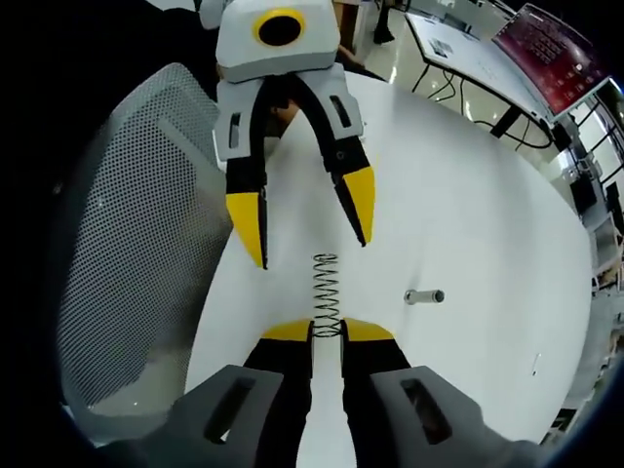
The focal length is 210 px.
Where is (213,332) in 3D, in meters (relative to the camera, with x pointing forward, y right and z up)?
(0.183, -0.116, -0.110)

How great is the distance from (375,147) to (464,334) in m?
0.277

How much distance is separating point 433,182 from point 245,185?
245 mm

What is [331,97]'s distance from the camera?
11.4 centimetres

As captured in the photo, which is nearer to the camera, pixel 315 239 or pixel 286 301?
pixel 286 301

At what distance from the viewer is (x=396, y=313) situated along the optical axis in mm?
197

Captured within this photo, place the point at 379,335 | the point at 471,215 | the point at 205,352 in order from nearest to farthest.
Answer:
the point at 379,335
the point at 205,352
the point at 471,215

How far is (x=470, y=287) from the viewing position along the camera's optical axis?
0.679 ft

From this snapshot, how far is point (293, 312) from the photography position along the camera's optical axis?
195 mm

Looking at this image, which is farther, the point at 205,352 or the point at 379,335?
the point at 205,352

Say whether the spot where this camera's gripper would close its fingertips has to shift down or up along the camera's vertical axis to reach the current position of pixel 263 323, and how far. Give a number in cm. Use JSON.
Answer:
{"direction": "down", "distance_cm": 3.1}

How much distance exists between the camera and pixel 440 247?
0.222 metres

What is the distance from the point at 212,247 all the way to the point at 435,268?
0.270 meters

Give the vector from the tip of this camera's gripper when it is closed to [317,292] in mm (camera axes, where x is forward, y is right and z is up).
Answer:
(77, -7, 1)

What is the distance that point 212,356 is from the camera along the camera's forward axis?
0.173 meters

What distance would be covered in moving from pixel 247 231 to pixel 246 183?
3.0 centimetres

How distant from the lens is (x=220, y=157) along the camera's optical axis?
11.4 centimetres

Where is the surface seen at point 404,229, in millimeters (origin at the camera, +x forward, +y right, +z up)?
(227, 97, 2)

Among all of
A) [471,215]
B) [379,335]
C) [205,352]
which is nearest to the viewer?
[379,335]

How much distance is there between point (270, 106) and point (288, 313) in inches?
7.34

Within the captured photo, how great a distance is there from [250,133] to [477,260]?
294mm

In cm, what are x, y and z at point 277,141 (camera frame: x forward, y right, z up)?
(26.2, -5.9, 12.3)

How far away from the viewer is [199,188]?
0.196 metres

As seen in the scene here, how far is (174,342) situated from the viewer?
0.594ft

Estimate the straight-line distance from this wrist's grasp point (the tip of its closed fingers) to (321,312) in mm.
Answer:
73

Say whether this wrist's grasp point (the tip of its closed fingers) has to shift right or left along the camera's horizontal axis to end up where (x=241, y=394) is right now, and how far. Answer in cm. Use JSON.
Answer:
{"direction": "left", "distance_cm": 2.9}

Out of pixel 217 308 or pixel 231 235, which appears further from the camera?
pixel 231 235
